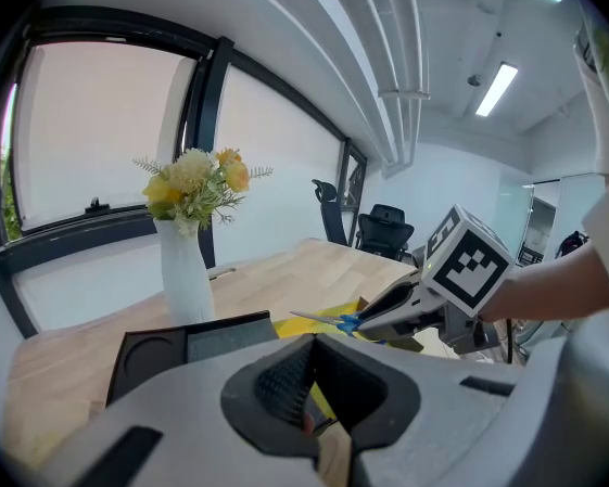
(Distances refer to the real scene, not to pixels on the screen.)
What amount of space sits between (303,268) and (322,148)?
1.460 meters

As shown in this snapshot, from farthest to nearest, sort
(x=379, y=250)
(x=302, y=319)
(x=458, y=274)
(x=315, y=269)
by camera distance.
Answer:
(x=379, y=250) → (x=315, y=269) → (x=302, y=319) → (x=458, y=274)

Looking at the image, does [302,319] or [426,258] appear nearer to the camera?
[426,258]

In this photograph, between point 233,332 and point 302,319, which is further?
point 302,319

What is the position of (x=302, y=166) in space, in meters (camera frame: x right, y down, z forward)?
(-0.022, -0.685, 1.394)

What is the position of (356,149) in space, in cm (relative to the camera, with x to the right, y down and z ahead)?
(74.5, -138.9, 217.0)

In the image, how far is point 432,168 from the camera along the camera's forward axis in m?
2.722

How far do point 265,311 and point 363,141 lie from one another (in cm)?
239.8

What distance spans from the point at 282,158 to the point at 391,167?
2990mm

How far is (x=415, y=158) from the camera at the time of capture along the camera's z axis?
284.1 centimetres

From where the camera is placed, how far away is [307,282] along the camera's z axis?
546 mm

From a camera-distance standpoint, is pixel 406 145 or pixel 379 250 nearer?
pixel 379 250

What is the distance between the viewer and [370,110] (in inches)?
54.71

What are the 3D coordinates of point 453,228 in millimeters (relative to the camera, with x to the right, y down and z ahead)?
(131, -16, 114)

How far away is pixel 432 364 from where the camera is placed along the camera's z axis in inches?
1.81

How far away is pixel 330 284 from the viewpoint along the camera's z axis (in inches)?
21.56

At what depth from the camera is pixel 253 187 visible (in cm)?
103.0

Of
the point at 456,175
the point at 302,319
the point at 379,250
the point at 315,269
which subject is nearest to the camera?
the point at 302,319

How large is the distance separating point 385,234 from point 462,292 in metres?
1.532

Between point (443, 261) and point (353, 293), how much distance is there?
42.3cm

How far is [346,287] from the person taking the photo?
0.537 meters

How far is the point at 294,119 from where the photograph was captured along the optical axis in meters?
1.154

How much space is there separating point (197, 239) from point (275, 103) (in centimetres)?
119.0
